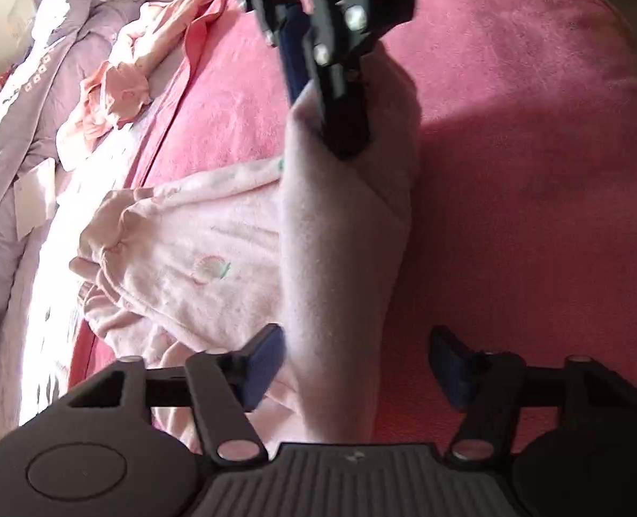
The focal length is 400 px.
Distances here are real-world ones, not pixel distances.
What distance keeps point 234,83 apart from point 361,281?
0.335m

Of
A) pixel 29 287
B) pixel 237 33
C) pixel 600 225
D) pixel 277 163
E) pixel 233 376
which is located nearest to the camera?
pixel 233 376

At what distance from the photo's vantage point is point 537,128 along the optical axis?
0.169 metres

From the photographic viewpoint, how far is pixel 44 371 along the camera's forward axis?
0.449 meters

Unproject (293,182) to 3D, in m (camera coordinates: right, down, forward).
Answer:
(-0.010, -0.028, 0.147)

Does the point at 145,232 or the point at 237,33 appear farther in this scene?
the point at 237,33

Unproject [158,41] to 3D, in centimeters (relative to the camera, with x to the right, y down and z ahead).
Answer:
(-30.2, -38.9, 61.0)

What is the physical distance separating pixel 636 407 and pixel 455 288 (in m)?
0.111

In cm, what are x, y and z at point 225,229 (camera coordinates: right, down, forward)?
(-6.2, -1.9, 26.0)

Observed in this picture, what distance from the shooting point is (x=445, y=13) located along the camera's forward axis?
236mm

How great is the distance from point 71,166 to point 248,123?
53.1 centimetres

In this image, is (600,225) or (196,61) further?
(196,61)

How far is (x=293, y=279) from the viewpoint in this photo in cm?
14.6

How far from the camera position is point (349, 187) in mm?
145

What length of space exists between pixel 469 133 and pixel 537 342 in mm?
112

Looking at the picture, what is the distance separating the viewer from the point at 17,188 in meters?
0.695

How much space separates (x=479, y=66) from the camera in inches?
7.96

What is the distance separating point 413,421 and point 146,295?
0.657ft

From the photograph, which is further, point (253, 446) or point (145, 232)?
point (145, 232)

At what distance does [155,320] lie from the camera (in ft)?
0.803

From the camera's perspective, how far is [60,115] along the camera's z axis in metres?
0.776

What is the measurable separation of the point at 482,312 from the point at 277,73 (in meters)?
0.293

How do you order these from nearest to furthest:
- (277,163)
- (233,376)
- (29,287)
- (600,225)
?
(233,376) → (600,225) → (277,163) → (29,287)
